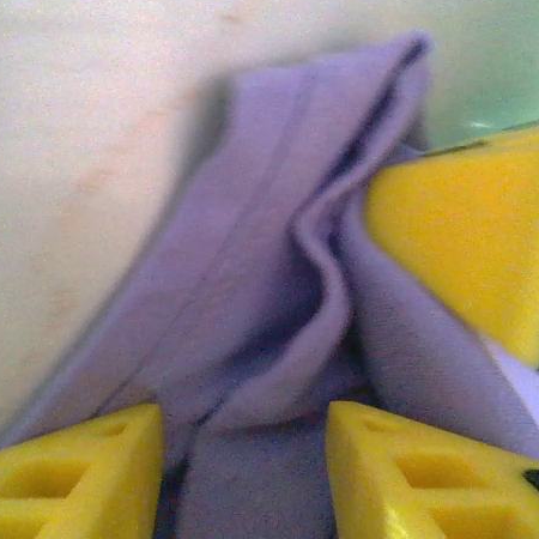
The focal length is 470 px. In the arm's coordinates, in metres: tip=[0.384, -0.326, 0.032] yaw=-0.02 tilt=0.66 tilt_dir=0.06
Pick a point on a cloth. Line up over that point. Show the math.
Cloth: at (237, 326)
Where the gripper would land: (242, 426)
Gap right in the picture ≈ 0.003 m
Gap up in the picture ≈ 0.020 m
Picture right, in the arm's axes = (cos(yaw), sin(yaw)) = (cos(-0.02), sin(-0.02)) = (1.000, -0.020)
Picture up, in the arm's axes = (-sin(yaw), cos(yaw)) = (0.020, 1.000)
Move = gap right × picture right + gap up × picture up = 0.003 × (1.000, -0.020) + 0.020 × (0.020, 1.000) = (0.003, 0.020) m
Target = tip + move = (0.384, -0.326) + (0.003, 0.020) = (0.387, -0.306) m
Distance to move = √(0.003² + 0.020²) = 0.02022 m
Lined up before the move (within 0.02 m)? 0.02022 ≥ 0.02, so no
